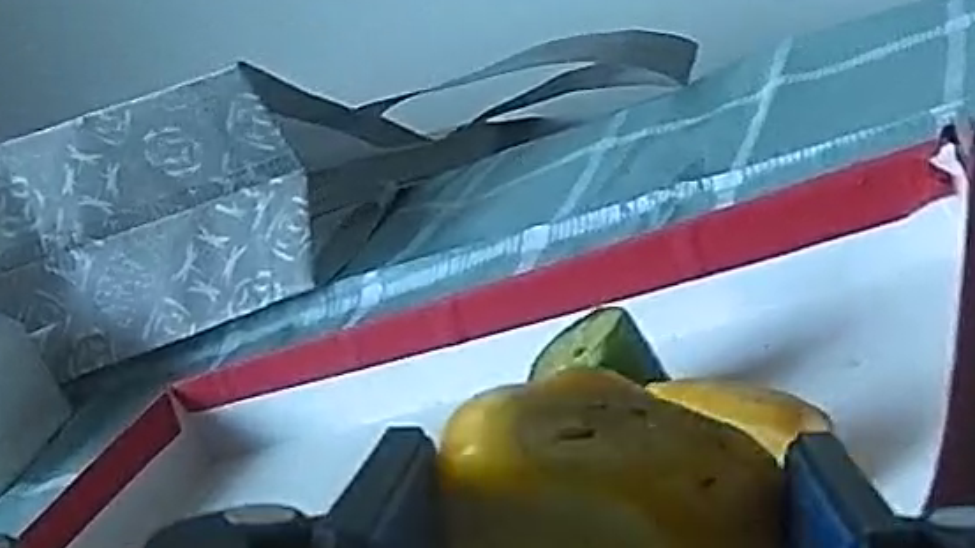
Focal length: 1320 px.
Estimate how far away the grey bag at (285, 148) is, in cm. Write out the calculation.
Physical span ~ 10.3 cm
Edge pixels: (258, 68), (329, 275)
Apparent span = sqrt((329 - 258)**2 + (275 - 68)**2) = 219 px
Distance from the camera = focal length * physical span / apparent span = 1320 * 10.3 / 219 = 62.1 cm
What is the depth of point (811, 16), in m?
0.808
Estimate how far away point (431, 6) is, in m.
0.880
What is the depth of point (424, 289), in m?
0.556
